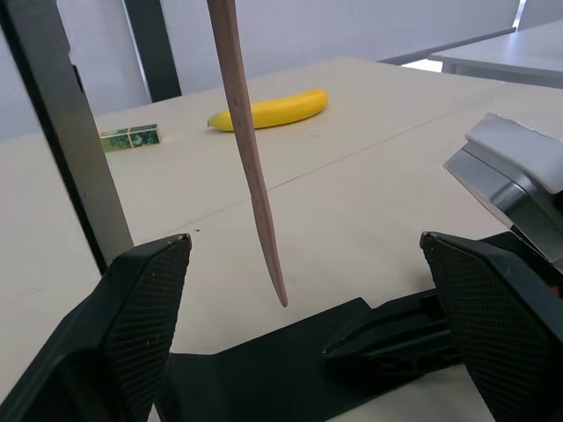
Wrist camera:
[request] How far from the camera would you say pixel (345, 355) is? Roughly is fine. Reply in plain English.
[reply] I'd say 0.16 m.
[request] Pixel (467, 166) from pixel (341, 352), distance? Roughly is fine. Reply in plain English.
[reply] I get 0.10 m.
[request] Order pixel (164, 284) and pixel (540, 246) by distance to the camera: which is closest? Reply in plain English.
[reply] Looks like pixel (164, 284).
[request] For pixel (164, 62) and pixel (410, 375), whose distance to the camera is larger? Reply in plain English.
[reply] Pixel (164, 62) lies farther out.
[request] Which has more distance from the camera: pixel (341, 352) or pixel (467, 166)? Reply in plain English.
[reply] That's pixel (341, 352).
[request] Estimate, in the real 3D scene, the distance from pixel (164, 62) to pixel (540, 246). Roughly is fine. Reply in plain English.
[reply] Roughly 0.75 m.
